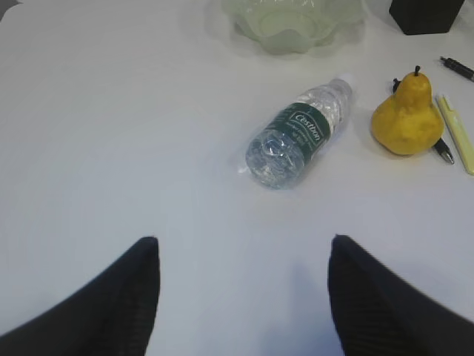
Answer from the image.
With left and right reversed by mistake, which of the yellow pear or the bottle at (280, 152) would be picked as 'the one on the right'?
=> the bottle
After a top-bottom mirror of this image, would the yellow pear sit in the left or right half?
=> right
